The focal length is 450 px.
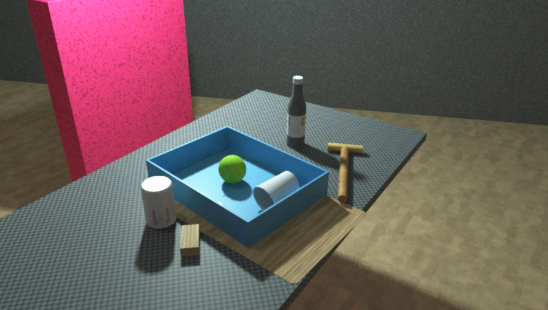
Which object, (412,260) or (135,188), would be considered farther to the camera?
(412,260)

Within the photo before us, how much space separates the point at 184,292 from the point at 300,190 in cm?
37.3

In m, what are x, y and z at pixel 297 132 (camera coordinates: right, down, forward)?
(0.075, -0.071, 1.426)

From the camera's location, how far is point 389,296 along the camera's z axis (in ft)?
6.63

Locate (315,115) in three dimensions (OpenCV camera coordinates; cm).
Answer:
(15.7, -15.0, 168.5)

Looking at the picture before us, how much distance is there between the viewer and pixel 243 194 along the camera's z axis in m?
1.21

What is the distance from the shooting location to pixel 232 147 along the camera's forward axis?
1.44 meters

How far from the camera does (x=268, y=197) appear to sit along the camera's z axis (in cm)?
116.8

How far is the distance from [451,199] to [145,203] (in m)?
2.14

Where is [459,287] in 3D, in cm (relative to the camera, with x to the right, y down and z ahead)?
(85.8, 61.3, 207.6)

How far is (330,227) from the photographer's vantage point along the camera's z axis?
1099 millimetres

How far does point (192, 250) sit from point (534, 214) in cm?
230.4

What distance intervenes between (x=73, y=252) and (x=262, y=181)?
515 millimetres

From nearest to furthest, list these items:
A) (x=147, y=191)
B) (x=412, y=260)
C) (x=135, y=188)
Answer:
(x=147, y=191)
(x=135, y=188)
(x=412, y=260)

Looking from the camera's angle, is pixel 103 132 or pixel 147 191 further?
pixel 103 132

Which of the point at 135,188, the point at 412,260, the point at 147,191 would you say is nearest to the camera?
the point at 147,191

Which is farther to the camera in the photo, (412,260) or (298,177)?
(412,260)

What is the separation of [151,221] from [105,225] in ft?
0.40

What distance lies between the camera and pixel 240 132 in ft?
4.53

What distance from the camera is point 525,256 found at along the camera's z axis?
7.434ft

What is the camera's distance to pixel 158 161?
1.26m

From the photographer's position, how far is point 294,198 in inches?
43.43

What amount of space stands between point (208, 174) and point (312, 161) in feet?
1.06
